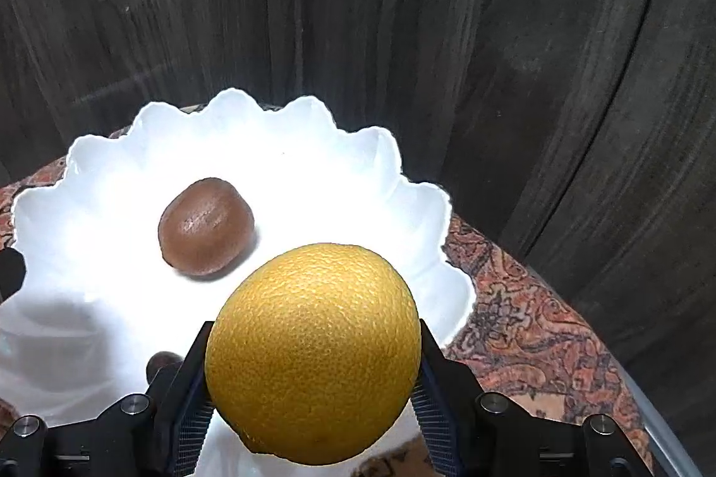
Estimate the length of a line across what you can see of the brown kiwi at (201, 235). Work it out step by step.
Physical size ≈ 6.2 cm
Edges: (170, 265), (242, 197)
Apparent size = √((242 − 170)² + (265 − 197)²) = 99 px
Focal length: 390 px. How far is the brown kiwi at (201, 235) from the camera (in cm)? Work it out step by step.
Distance = focal length × physical size / apparent size = 390 × 6.2 / 99 = 24.4 cm
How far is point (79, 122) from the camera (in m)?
0.39
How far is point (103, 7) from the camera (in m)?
0.32
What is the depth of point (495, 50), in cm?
24.6
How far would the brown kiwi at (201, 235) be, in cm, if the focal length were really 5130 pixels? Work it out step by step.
Distance = focal length × physical size / apparent size = 5130 × 6.2 / 99 = 321.3 cm
